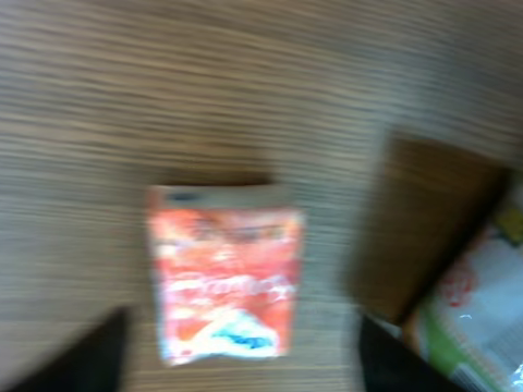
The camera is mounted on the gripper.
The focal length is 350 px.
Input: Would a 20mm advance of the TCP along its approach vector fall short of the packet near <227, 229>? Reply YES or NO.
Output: YES
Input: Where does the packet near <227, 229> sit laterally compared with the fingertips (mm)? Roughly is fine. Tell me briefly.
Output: 5mm to the left or so.
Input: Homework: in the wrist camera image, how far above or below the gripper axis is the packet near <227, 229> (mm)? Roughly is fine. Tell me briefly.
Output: Estimate: 6mm up.
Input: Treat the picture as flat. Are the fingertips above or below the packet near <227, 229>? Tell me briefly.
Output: The fingertips appear below the packet near <227, 229> in the picture.
